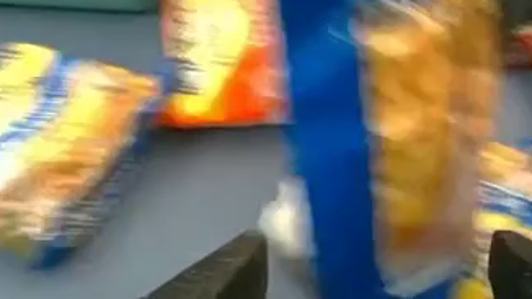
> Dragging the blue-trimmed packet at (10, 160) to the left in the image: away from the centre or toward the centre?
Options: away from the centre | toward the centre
away from the centre
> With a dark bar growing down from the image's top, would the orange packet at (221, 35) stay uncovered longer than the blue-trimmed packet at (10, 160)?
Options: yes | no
no
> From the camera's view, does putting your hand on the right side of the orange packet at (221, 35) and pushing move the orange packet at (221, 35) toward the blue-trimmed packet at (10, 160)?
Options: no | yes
yes
